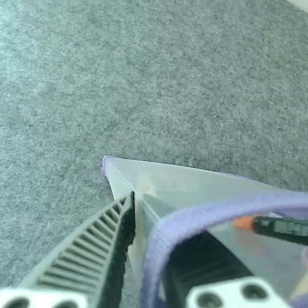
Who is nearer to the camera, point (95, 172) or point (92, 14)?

Between point (92, 14) and point (95, 172), the nearer to the camera turns out to be point (95, 172).

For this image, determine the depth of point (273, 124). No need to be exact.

Point (273, 124) lies at roughly 34 centimeters from the camera.

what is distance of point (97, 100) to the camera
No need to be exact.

In camera coordinates, point (97, 100) has a depth of 30 centimeters.

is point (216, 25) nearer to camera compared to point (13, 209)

nope

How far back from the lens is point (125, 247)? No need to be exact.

From the viewpoint of this photo, point (125, 247) is 11 centimeters away.

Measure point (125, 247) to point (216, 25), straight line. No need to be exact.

The direct distance between point (125, 247) and point (216, 25) works out to 32 centimeters.

